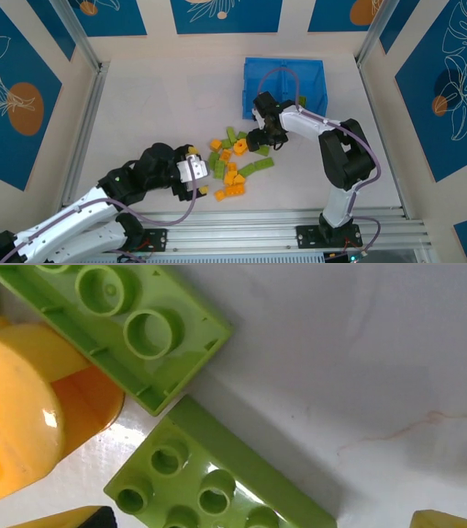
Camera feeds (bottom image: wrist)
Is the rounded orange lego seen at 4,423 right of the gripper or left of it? Left!
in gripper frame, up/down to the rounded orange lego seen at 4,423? A correction of 3 cm up.
